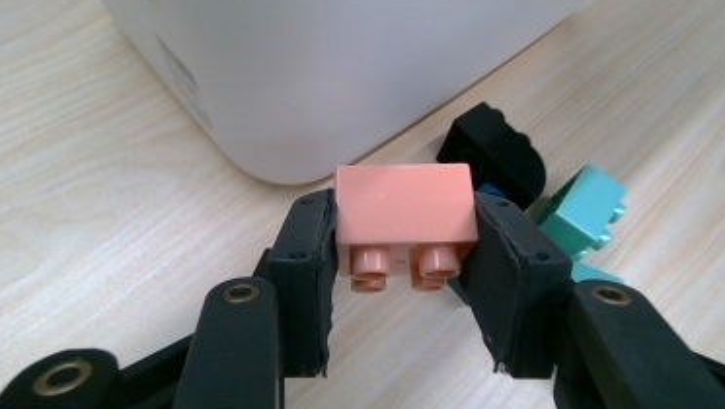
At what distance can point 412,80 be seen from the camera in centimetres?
16.3

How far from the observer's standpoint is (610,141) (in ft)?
0.736

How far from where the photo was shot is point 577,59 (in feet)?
0.823

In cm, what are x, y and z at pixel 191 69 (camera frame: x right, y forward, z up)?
(-5.4, 13.5, 4.3)

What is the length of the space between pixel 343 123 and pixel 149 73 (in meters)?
0.124

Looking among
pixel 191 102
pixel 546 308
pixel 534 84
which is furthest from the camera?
pixel 534 84

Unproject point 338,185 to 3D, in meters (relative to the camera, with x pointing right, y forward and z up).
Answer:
(-0.005, 0.084, 0.004)

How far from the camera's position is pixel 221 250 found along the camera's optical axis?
0.177 metres

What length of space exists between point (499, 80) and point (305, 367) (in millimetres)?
208

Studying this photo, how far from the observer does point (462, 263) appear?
91mm

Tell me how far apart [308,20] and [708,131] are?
245mm

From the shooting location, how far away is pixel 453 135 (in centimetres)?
18.6

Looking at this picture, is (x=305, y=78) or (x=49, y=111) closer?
(x=305, y=78)

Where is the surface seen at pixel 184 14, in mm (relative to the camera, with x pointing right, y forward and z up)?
(-47, 112, 50)

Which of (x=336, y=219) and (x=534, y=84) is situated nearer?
(x=336, y=219)

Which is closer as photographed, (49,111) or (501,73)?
(49,111)

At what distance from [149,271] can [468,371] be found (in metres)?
0.133

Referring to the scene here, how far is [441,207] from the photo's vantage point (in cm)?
8.3

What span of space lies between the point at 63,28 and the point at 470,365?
0.261m

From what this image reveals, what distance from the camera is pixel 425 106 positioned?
7.71 inches

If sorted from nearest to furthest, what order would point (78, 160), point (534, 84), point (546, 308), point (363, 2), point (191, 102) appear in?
point (546, 308) → point (363, 2) → point (191, 102) → point (78, 160) → point (534, 84)

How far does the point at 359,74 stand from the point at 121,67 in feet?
0.486

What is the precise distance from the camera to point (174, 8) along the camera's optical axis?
11.3cm
